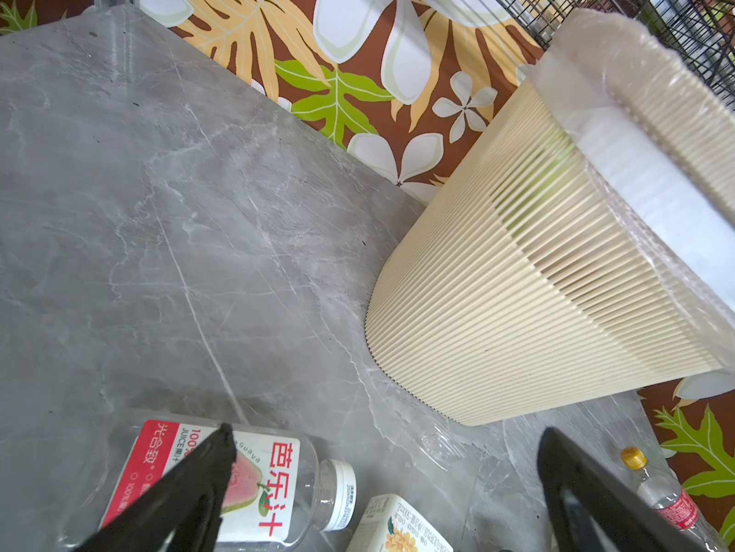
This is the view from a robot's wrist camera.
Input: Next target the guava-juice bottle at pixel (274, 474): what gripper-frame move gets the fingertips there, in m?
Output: To touch the guava-juice bottle at pixel (274, 474), the robot must shift its gripper 0.068 metres to the left, 0.104 metres down and 0.056 metres forward.
